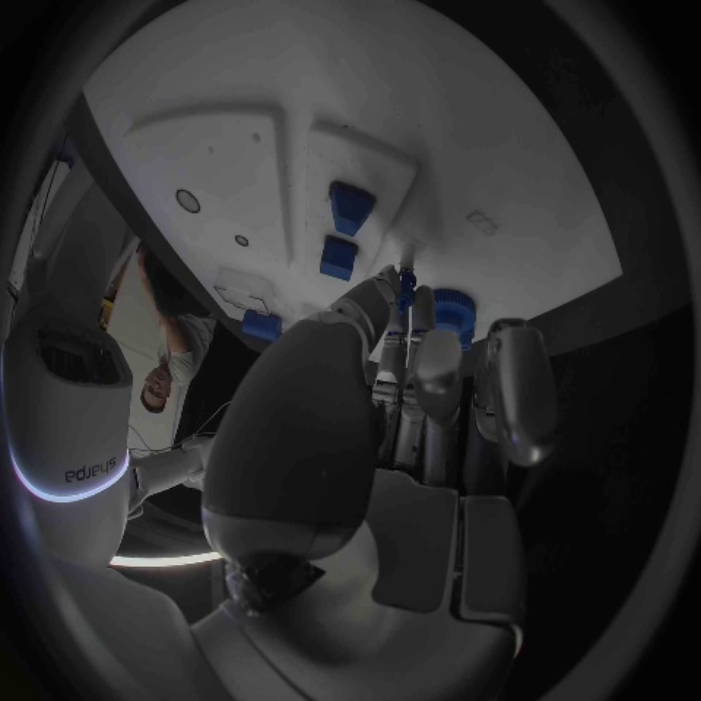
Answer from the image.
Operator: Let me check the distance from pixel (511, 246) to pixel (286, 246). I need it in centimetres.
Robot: 15.9
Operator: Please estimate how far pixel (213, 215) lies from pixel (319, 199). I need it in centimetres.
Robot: 8.8
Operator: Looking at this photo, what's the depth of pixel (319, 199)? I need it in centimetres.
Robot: 9.7
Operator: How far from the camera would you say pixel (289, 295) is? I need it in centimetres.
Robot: 23.3
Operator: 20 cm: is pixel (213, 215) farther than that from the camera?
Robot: No
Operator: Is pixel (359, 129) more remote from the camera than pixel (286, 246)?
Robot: No
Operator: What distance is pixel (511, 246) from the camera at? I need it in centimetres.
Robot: 9.6
